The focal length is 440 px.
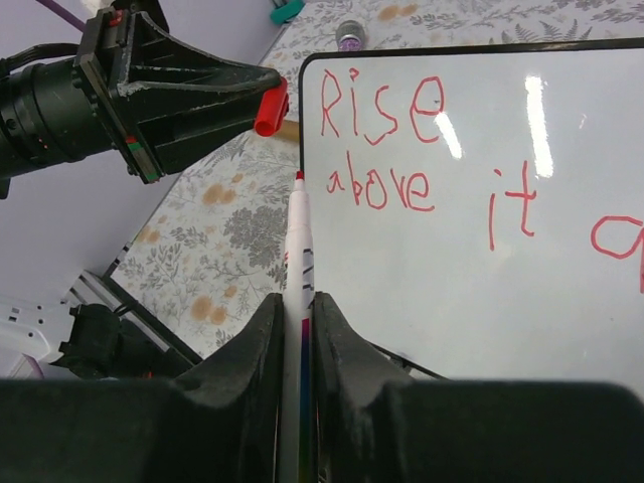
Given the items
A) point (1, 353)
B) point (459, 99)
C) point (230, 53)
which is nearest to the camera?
point (459, 99)

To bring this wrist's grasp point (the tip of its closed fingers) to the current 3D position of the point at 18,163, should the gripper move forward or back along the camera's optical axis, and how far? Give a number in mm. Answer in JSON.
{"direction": "forward", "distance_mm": 100}

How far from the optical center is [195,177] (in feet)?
2.680

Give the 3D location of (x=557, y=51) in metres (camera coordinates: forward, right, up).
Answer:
(0.287, 0.152, 0.122)

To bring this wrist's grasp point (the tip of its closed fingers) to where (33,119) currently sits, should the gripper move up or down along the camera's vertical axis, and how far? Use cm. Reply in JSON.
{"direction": "up", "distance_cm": 8.9}

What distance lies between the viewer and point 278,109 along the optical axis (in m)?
0.227

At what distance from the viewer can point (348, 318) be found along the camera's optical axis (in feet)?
1.603

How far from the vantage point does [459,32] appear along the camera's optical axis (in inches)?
26.63

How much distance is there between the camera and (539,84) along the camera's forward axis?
0.982ft

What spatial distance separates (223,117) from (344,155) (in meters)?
0.202

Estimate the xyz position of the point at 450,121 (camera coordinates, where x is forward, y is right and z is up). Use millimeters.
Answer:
(348, 100, 95)

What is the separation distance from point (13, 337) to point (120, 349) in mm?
137

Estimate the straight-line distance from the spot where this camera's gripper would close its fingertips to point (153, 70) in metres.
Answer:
0.161

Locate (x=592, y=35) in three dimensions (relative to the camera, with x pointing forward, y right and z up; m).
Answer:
(0.564, 0.341, 0.260)

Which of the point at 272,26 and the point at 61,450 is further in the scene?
the point at 272,26

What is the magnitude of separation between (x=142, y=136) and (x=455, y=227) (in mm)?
255

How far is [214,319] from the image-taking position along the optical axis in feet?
2.059

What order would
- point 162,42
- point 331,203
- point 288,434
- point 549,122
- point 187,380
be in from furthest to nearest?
point 331,203 > point 549,122 > point 162,42 > point 288,434 > point 187,380

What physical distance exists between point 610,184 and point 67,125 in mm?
336

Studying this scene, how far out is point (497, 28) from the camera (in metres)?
0.644

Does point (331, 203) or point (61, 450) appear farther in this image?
point (331, 203)

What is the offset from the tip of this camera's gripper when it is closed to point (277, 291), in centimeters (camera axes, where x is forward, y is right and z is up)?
(45.1, -5.5, -4.9)

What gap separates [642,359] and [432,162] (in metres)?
0.205

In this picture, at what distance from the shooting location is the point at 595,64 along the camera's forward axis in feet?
0.908

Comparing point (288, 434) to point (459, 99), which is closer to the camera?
point (288, 434)

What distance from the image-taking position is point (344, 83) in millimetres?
403

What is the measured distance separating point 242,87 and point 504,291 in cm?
26.0
